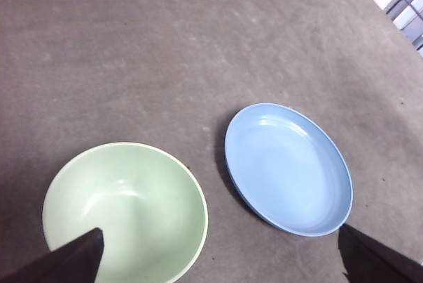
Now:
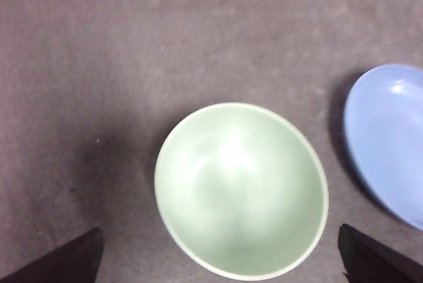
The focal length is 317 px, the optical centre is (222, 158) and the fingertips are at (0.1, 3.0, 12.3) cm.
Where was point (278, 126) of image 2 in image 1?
[164, 159]
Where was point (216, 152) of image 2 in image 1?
[108, 188]
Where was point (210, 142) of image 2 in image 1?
[101, 180]
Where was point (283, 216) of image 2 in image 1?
[174, 238]
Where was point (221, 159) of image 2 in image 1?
[114, 194]
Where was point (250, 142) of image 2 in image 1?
[141, 175]
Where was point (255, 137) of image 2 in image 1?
[145, 171]
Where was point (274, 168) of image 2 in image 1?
[165, 196]
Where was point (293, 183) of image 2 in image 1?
[181, 207]
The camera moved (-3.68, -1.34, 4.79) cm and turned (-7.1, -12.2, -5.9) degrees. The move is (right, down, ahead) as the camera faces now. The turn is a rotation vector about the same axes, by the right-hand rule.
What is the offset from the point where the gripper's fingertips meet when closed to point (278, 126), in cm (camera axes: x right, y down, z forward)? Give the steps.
Same point in image 1: (164, 159)
Lens distortion: small
With the camera's turn undone = (164, 159) rotated by (7.1, 12.2, 5.9) degrees = (234, 117)
Parallax in x = 234 - 278 = -44 px
Pixels from centre = 234 - 222 = 12 px
Depth = (focal length · move right - pixels from centre · move ahead) / parallax = (317 · (-3.68) - 12 · 4.79) / (-44) = (-1166.56 - 57.48) / (-44) = -1224.04 / (-44) = 27.8 cm
Right of the camera = (x - centre x) · depth / focal length = (278 - 222) · 27.8 / 317 = 4.9 cm
Down from the camera = (y - centre y) · depth / focal length = (126 - 158) · 27.8 / 317 = -2.8 cm
From the fingertips = (right, down, depth) - fingertips = (4.9, -2.8, 27.8) - (0.1, 3.0, 12.3) = (4.8, -5.8, 15.5) cm
Between the fingers? no
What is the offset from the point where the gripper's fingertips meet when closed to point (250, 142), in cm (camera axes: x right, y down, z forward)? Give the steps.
Same point in image 1: (141, 175)
Lens distortion: small
With the camera's turn undone = (141, 175) rotated by (7.1, 12.2, 5.9) degrees = (211, 131)
Parallax in x = 211 - 250 = -39 px
Pixels from centre = 211 - 222 = -11 px
Depth = (focal length · move right - pixels from centre · move ahead) / parallax = (317 · (-3.68) - (-11) · 4.79) / (-39) = (-1166.56 - (-52.69)) / (-39) = -1113.87 / (-39) = 28.6 cm
Right of the camera = (x - centre x) · depth / focal length = (250 - 222) · 28.6 / 317 = 2.5 cm
Down from the camera = (y - centre y) · depth / focal length = (142 - 158) · 28.6 / 317 = -1.4 cm
From the fingertips = (right, down, depth) - fingertips = (2.5, -1.4, 28.6) - (0.1, 3.0, 12.3) = (2.4, -4.4, 16.3) cm
Between the fingers? no
